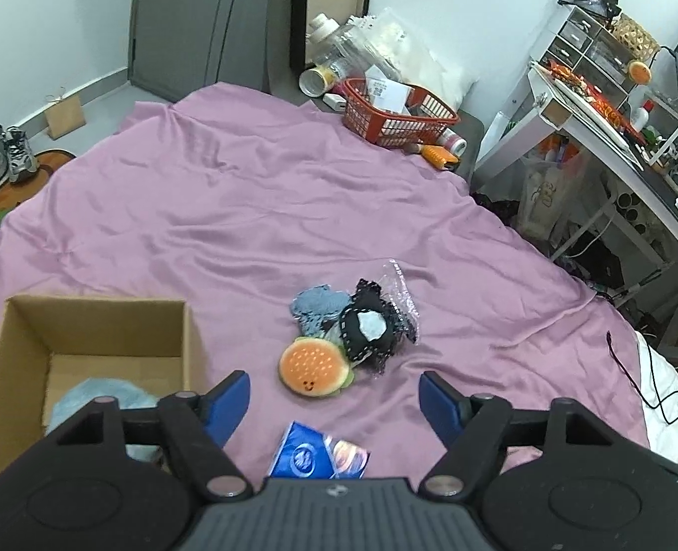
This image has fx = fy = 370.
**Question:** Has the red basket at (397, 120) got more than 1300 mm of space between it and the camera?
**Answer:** nope

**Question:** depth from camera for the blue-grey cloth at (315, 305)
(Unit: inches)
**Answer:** Its depth is about 14.0 in.

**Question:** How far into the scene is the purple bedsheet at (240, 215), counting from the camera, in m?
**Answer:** I'd estimate 0.411 m.

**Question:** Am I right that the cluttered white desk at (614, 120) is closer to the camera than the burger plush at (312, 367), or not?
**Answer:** nope

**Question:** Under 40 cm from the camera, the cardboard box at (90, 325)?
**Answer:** yep

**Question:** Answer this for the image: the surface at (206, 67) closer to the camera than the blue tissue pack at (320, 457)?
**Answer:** nope

